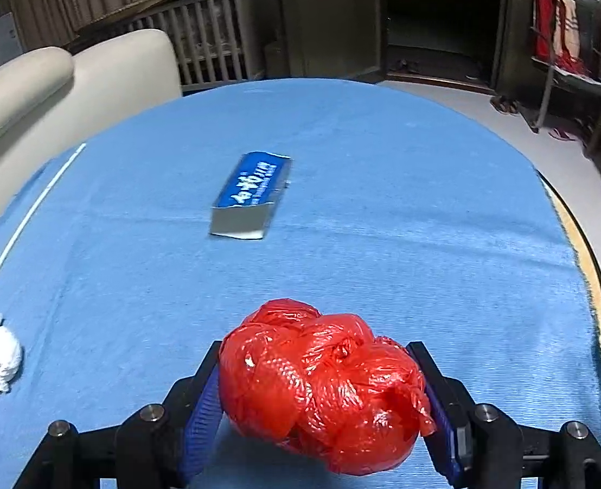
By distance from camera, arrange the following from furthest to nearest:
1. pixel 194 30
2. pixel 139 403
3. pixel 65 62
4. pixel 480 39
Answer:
pixel 480 39 > pixel 194 30 > pixel 65 62 > pixel 139 403

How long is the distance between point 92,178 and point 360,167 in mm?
411

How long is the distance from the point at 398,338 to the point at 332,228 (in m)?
0.12

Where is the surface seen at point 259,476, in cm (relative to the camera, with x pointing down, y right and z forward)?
(14.0, -2.7, 16.6)

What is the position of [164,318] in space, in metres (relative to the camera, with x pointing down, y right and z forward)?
(0.060, -0.113, 0.256)

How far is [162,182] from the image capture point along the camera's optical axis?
0.40 m

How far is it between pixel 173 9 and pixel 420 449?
7.668 ft

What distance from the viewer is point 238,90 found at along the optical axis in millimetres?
626

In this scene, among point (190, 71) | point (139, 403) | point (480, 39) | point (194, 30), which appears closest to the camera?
point (139, 403)

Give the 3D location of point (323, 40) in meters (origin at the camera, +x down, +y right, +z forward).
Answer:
(-1.229, 0.125, 1.739)

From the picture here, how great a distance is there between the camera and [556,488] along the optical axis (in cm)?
4.3

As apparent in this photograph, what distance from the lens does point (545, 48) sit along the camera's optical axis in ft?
4.71

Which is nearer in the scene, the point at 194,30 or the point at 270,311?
the point at 270,311

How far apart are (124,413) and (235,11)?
81.36 inches

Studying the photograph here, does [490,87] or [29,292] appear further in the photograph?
[490,87]

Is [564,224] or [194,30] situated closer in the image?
[564,224]

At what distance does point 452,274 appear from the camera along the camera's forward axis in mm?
256

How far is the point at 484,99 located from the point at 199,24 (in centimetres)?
201.6

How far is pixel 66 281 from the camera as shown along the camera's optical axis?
0.986 ft

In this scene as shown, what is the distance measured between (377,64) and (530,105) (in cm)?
121.4

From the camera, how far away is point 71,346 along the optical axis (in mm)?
242

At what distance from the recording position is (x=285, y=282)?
0.27 m

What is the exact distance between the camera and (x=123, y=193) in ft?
1.32
